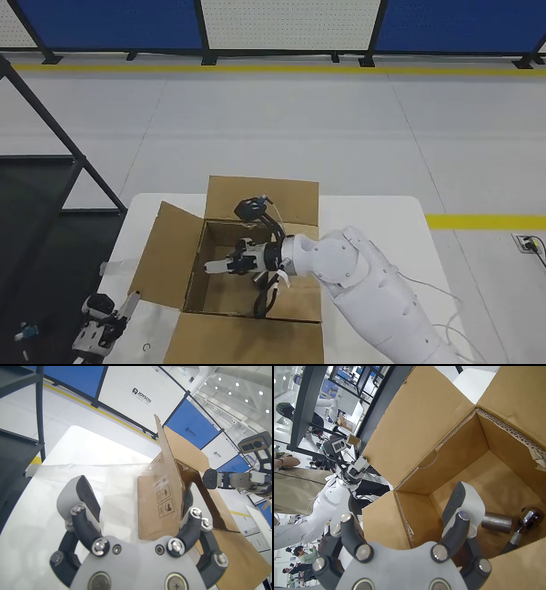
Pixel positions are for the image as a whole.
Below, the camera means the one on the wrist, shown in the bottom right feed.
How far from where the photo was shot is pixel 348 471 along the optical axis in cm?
31.1

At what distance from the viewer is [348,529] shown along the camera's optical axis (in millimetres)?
67

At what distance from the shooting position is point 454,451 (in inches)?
8.68

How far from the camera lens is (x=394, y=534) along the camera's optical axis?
0.22m

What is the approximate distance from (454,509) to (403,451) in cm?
17.4

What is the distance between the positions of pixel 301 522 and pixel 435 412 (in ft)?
1.97

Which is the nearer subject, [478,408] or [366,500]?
[478,408]

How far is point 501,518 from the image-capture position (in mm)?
201

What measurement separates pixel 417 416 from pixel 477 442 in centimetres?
14.7

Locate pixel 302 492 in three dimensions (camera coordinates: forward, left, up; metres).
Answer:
(0.581, 0.624, -0.083)

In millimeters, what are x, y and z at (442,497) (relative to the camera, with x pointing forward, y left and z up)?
(328, -111, -64)

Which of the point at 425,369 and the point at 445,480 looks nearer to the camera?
the point at 425,369

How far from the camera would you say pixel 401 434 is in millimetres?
215

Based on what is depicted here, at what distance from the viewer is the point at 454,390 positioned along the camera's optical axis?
15.4 centimetres

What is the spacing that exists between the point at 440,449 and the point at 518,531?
0.756ft

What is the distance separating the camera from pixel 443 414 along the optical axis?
0.576 ft

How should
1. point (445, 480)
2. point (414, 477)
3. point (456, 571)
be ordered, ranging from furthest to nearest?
point (445, 480) → point (414, 477) → point (456, 571)
